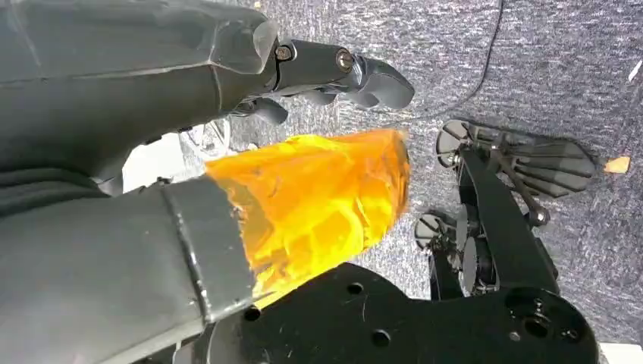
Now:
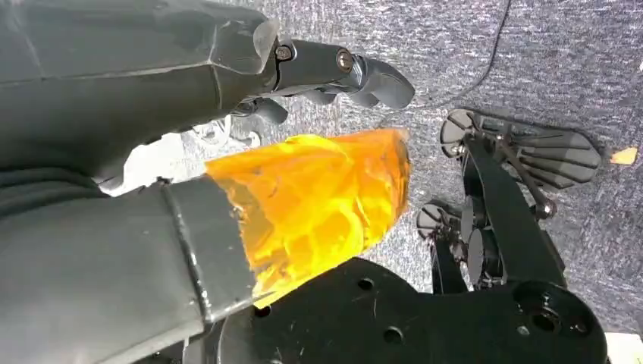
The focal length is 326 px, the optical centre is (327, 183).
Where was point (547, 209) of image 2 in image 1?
[540, 217]
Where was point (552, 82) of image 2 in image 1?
[544, 92]
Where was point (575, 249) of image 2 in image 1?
[573, 259]
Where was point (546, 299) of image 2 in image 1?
[538, 305]
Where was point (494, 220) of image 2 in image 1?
[487, 228]
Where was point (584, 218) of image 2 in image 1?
[580, 226]
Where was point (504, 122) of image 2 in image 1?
[498, 132]
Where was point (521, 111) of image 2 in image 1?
[515, 121]
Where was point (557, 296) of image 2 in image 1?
[549, 303]
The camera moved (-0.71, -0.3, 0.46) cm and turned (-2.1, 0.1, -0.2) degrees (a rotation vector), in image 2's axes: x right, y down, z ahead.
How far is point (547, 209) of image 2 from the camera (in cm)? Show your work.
In image 1: (540, 217)
Lens distortion: small
With the camera's turn undone = (540, 217) rotated by (2.1, -0.1, 0.2) degrees = (538, 206)
Disparity in x = 538 - 547 = -9 px, too small to triangulate
Estimated depth ≈ 36.2 cm
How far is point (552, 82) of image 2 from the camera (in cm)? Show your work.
In image 1: (544, 92)
Lens distortion: small
With the camera's turn undone = (544, 92) rotated by (2.1, -0.1, 0.2) degrees = (546, 80)
Disparity in x = 546 - 552 = -6 px, too small to triangulate
Estimated depth ≈ 52.0 cm
